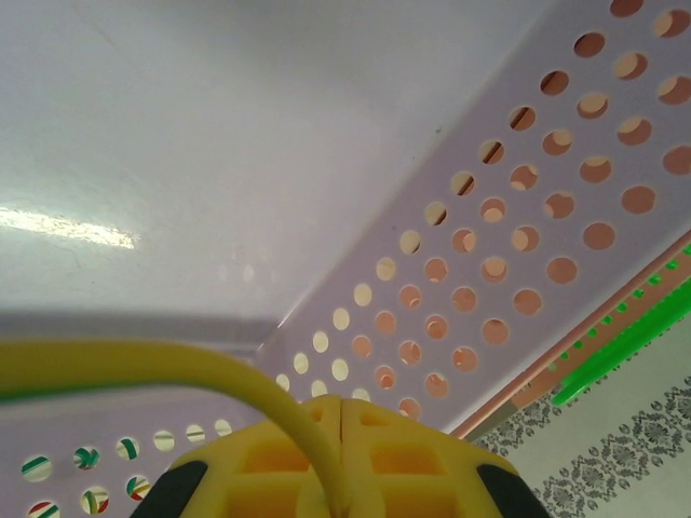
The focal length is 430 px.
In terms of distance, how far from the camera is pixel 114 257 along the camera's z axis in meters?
0.12

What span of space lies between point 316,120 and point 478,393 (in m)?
0.11

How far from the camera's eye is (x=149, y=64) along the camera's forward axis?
0.300 feet

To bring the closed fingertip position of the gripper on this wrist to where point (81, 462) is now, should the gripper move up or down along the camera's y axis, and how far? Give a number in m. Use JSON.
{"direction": "down", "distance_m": 0.036}

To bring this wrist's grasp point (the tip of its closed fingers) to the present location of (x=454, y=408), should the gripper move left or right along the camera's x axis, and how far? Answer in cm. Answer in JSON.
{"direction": "right", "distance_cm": 4.2}

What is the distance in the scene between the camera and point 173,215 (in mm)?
124

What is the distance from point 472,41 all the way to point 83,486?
0.20 m

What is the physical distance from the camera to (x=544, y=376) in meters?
0.35

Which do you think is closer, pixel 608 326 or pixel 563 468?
pixel 608 326

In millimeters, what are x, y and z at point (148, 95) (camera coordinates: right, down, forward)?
(-43, -38, 96)

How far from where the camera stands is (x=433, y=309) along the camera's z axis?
0.525ft

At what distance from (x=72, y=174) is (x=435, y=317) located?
4.85 inches

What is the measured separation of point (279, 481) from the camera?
0.06 meters

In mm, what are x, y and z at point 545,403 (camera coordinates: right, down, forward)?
(360, 244, 732)

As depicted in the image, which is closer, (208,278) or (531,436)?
(208,278)

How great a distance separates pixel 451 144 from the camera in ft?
0.54

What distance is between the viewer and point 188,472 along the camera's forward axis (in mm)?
61

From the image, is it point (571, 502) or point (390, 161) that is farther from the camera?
point (571, 502)

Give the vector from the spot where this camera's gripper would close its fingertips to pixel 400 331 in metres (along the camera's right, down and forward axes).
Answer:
(0.023, -0.007, 0.073)

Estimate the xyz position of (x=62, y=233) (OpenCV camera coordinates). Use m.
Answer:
(-0.071, -0.007, 0.109)

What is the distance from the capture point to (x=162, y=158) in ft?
0.36

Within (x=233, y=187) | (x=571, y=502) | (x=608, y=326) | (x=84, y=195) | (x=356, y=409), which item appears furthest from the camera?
(x=571, y=502)

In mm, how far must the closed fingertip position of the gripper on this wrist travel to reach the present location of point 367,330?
82

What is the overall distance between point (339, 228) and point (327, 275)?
2.7 centimetres

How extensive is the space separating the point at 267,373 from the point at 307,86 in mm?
136

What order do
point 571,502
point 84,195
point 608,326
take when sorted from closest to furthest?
1. point 84,195
2. point 608,326
3. point 571,502

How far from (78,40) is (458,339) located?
139mm
